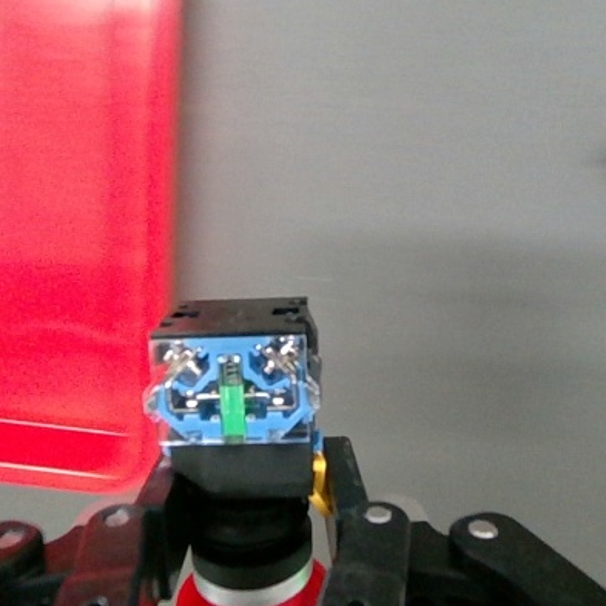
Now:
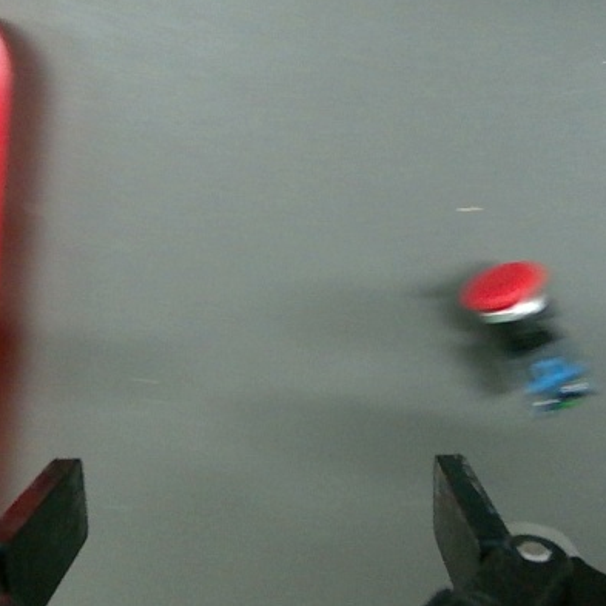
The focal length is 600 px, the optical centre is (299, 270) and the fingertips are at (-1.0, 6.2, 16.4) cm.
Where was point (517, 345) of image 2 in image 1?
out of view
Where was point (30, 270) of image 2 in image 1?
[197, 168]
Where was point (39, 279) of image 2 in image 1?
[206, 177]
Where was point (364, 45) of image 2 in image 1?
out of view
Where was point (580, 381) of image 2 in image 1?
out of view
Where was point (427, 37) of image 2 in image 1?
out of view
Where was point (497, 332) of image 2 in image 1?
out of view
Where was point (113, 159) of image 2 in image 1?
[275, 44]
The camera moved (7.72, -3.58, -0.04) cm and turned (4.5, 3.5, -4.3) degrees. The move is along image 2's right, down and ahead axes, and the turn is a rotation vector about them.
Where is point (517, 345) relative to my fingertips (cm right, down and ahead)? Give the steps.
Same point in image 1: out of view, so can't triangulate
Depth by eye: about 30.8 cm
Right of the camera = (x - centre x) * depth / focal length = (517 - 299) * 30.8 / 600 = 11.2 cm
Down from the camera = (y - centre y) * depth / focal length = (345 - 270) * 30.8 / 600 = 3.9 cm
From the fingertips = (right, down, depth) - fingertips = (11.2, 3.9, 30.8) - (-1.0, 6.2, 16.4) = (12.2, -2.3, 14.4) cm
Would closing now pinch that exact spot? no
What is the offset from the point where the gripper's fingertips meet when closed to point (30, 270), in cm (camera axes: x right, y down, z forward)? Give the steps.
Same point in image 1: (197, 168)
Lens distortion: small
With the camera's turn undone = (197, 168) rotated by (-4.5, -3.5, 4.3) degrees = (166, 206)
Disparity in x = 166 - 30 = 136 px
Pixels from centre = 166 - 299 = -133 px
Depth = (focal length * move right - pixels from centre * move ahead) / disparity = (600 * 7.72 - (-133) * (-0.04)) / 136 = (4632 - 5.32) / 136 = 4626.68 / 136 = 34.0 cm
Right of the camera: about -15.4 cm
Down from the camera: about 0.0 cm
From the fingertips = (right, down, depth) - fingertips = (-15.4, 0.0, 34.0) - (-1.0, 6.2, 16.4) = (-14.4, -6.2, 17.6) cm
Would closing now pinch that exact spot? no
